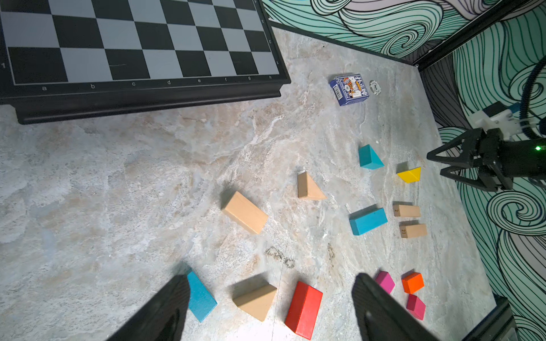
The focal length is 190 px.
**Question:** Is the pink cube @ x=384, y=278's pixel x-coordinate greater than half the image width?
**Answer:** yes

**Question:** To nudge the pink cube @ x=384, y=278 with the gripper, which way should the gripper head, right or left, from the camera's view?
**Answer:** right

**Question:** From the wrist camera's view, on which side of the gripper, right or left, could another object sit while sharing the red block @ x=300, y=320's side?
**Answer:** right

